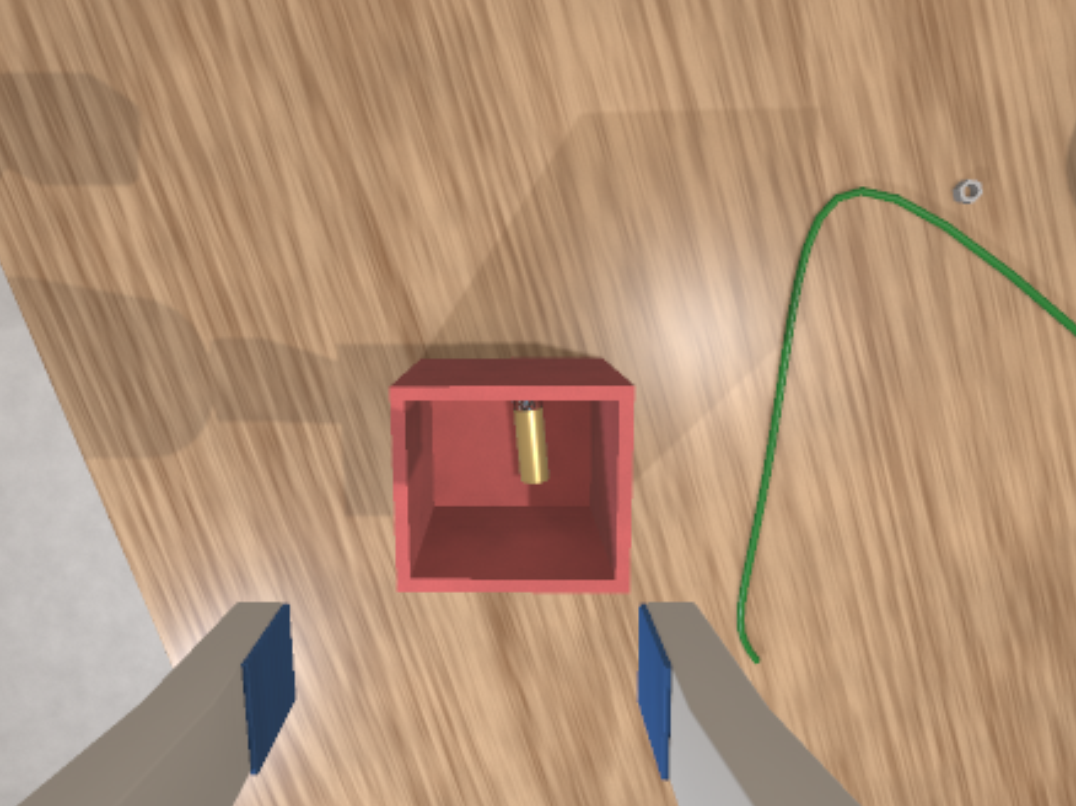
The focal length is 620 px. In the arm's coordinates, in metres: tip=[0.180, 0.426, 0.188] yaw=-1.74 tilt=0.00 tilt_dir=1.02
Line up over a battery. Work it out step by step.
Battery: at (531, 441)
Where the gripper would land: (491, 424)
Offset right in the picture ~ 0.019 m
Offset up in the picture ~ -0.006 m
Picture right, in the arm's axes = (cos(yaw), sin(yaw)) = (cos(-1.74), sin(-1.74)) = (-0.168, -0.986)
Picture up, in the arm's axes = (-sin(yaw), cos(yaw)) = (0.986, -0.168)
Move = offset right * picture right + offset up * picture up = 0.019 * (-0.168, -0.986) + (-0.006) * (0.986, -0.168) = (-0.009, -0.018) m
Goal = tip + move = (0.180, 0.426) + (-0.009, -0.018) = (0.171, 0.408) m
Distance to move = sqrt((-0.009)**2 + (-0.018)**2) = 0.02012 m
Already lined up (within 0.02 m)? 0.02012 >= 0.02, so no
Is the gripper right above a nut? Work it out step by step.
Nut: at (974, 190)
Where the gripper would land: (491, 424)
Offset right in the picture ~ 0.228 m
Offset up in the picture ~ 0.110 m
Picture right, in the arm's axes = (cos(yaw), sin(yaw)) = (cos(-1.74), sin(-1.74)) = (-0.168, -0.986)
Picture up, in the arm's axes = (-sin(yaw), cos(yaw)) = (0.986, -0.168)
Move = offset right * picture right + offset up * picture up = 0.228 * (-0.168, -0.986) + 0.110 * (0.986, -0.168) = (0.070, -0.243) m
Goal = tip + move = (0.180, 0.426) + (0.070, -0.243) = (0.250, 0.183) m
Distance to move = sqrt(0.070**2 + (-0.243)**2) = 0.253 m
Lined up (within 0.02 m)? 0.253 >= 0.02, so no
